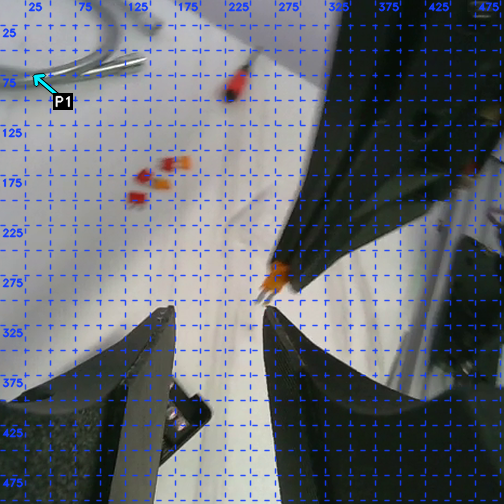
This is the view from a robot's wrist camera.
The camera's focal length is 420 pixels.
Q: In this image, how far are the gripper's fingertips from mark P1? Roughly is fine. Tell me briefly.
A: Around 42 cm to mark P1.
